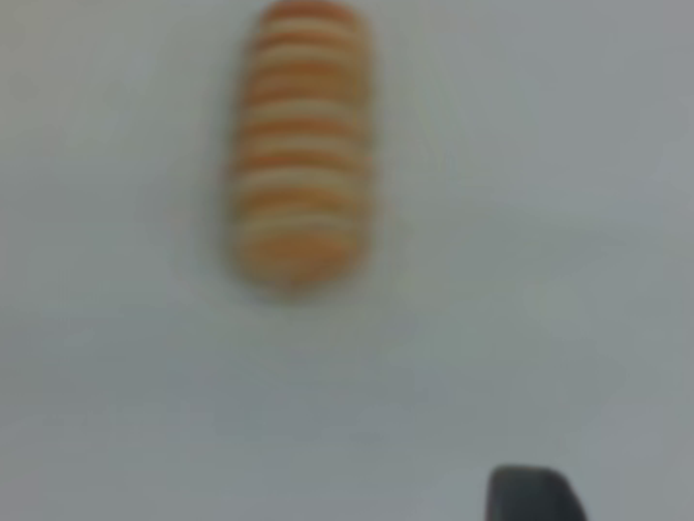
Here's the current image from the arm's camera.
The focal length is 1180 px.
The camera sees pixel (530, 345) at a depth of 19.7 inches.
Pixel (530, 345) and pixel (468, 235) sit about 2.3 inches from each other.
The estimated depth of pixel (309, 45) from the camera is 20.4 inches.
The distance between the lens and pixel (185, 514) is 17.6 inches.
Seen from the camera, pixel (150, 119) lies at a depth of 21.2 inches.
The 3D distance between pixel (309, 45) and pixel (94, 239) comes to 5.0 inches.
